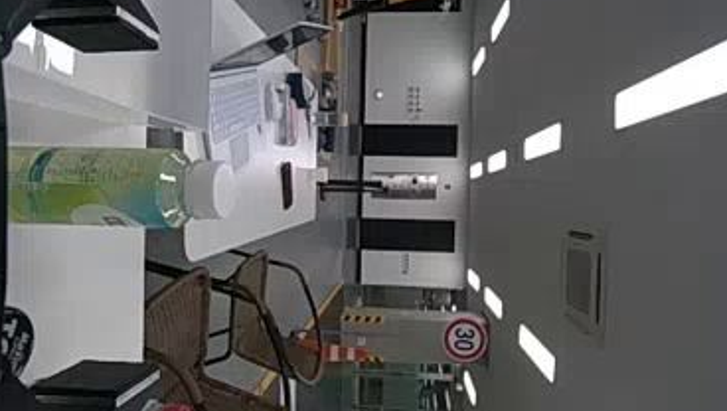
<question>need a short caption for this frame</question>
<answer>Sideways view of an indoor workspace with a drink bottle, a laptop on a white table and woven chairs.</answer>
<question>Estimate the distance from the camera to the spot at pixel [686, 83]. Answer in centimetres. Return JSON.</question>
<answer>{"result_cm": 236}</answer>
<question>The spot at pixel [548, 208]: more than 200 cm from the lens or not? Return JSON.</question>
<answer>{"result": true}</answer>
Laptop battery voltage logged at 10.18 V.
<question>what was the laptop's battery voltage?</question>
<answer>10.18 V</answer>
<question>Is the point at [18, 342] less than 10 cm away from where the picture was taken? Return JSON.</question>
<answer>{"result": false}</answer>
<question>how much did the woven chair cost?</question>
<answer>Can't tell from the photo.</answer>
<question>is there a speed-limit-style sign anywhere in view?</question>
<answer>Yes, there's a round sign with a red border in the background.</answer>
